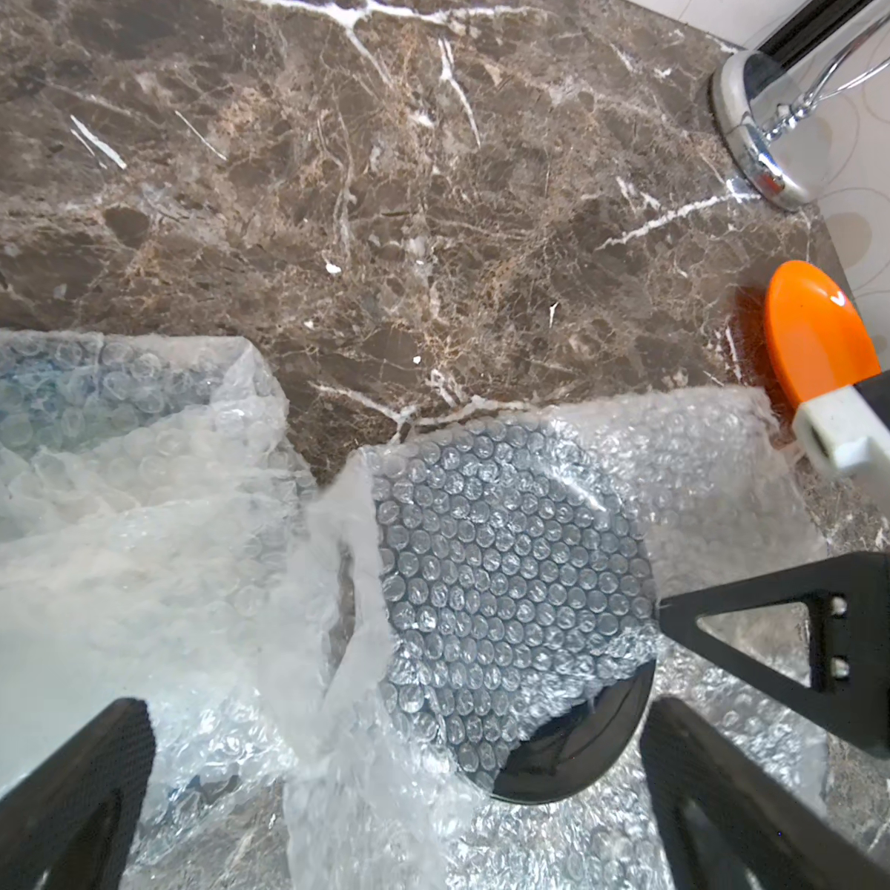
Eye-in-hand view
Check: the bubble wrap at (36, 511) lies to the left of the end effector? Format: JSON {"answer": true}
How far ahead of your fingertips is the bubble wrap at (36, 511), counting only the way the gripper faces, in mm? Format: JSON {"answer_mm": 53}
